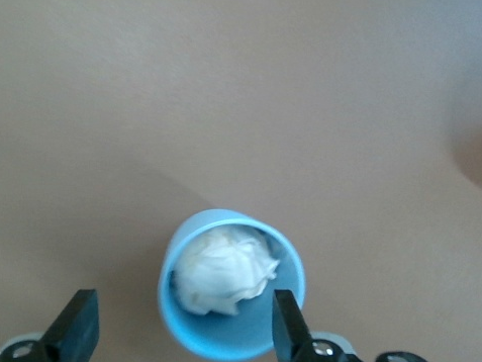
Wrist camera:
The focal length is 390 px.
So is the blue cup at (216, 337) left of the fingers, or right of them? Right.
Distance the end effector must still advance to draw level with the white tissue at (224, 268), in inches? Roughly 2.9 in.
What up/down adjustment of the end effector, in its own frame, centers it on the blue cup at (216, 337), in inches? Down by 2.0 in.
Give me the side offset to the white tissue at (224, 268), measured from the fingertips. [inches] Right by 0.8 in.
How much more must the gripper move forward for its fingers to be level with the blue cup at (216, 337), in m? Roughly 0.062 m.
